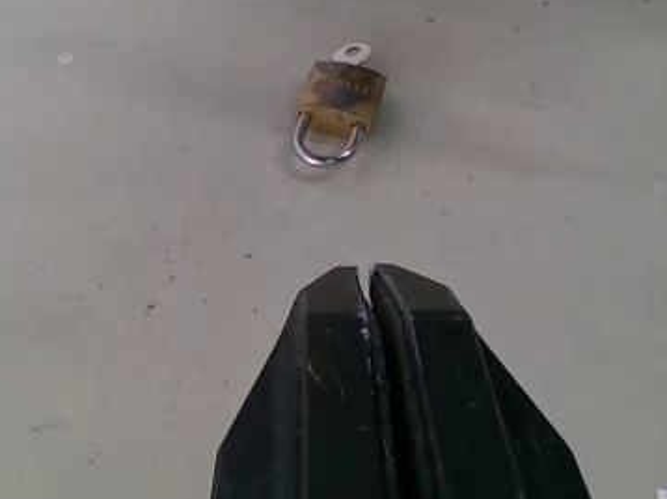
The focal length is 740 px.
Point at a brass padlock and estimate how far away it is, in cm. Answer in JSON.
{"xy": [340, 99], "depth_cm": 21.3}
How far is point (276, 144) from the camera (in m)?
0.213
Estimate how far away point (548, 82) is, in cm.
23.4
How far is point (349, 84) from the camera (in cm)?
21.7
